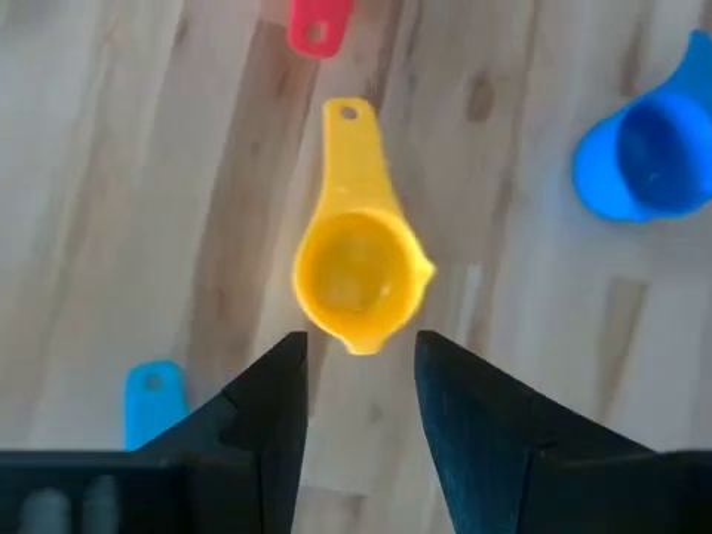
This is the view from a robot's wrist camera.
What is the separation between the fingertips and the yellow cup at column 355, row 276? Tell me briefly. -> About 18.6 centimetres.
